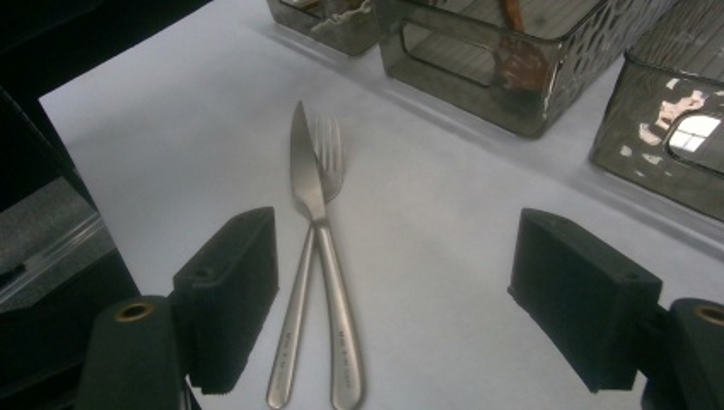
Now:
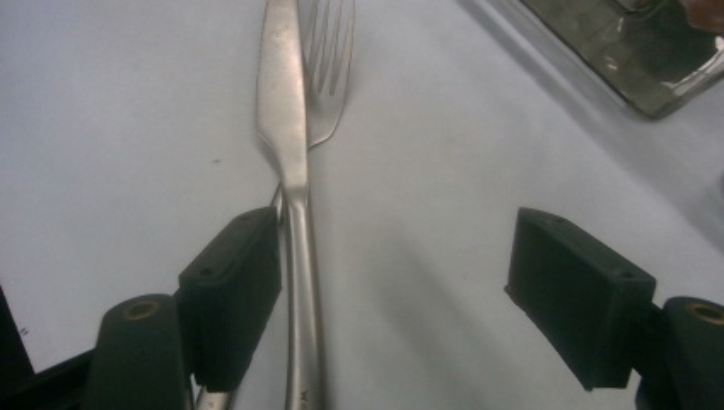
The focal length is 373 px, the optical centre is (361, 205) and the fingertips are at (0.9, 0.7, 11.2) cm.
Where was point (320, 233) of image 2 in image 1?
[339, 247]
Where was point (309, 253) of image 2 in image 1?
[333, 257]
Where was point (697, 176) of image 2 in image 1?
[571, 162]
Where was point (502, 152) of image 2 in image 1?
[445, 178]
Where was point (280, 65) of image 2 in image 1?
[302, 158]
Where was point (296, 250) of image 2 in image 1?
[325, 256]
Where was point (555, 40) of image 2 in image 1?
[464, 112]
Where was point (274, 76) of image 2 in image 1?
[299, 164]
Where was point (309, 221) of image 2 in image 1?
[331, 239]
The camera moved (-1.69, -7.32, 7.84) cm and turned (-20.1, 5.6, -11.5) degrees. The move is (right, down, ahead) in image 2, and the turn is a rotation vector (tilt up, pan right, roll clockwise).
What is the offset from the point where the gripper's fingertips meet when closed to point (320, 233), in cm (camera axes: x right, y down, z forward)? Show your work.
Same point in image 1: (339, 247)
Lens distortion: small
With the camera's turn undone = (339, 247) rotated by (20.1, -5.6, 11.5) degrees = (306, 105)
Shift in y = 105 - 233 = -128 px
Pixels from centre = 105 - 205 = -100 px
Depth = (focal length * move down - pixels from centre * move ahead) / shift = (373 * (-7.32) - (-100) * 7.84) / (-128) = (-2730.36 - (-784)) / (-128) = -1946.36 / (-128) = 15.2 cm
Right of the camera = (x - centre x) * depth / focal length = (320 - 361) * 15.2 / 373 = -1.7 cm
Down from the camera = (y - centre y) * depth / focal length = (233 - 205) * 15.2 / 373 = 1.1 cm
Offset = (right, down, depth) - fingertips = (-1.7, 1.1, 15.2) - (0.9, 0.7, 11.2) = (-2.6, 0.4, 4.0) cm
Between the fingers? no
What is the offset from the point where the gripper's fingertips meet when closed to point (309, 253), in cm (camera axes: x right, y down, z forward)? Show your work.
Same point in image 1: (333, 257)
Lens distortion: small
With the camera's turn undone = (333, 257) rotated by (20.1, -5.6, 11.5) degrees = (298, 114)
Shift in y = 114 - 253 = -139 px
Pixels from centre = 114 - 205 = -91 px
Depth = (focal length * move down - pixels from centre * move ahead) / shift = (373 * (-7.32) - (-91) * 7.84) / (-139) = (-2730.36 - (-713.44)) / (-139) = -2016.92 / (-139) = 14.5 cm
Right of the camera = (x - centre x) * depth / focal length = (309 - 361) * 14.5 / 373 = -2.0 cm
Down from the camera = (y - centre y) * depth / focal length = (253 - 205) * 14.5 / 373 = 1.9 cm
Offset = (right, down, depth) - fingertips = (-2.0, 1.9, 14.5) - (0.9, 0.7, 11.2) = (-2.9, 1.2, 3.3) cm
Between the fingers? no
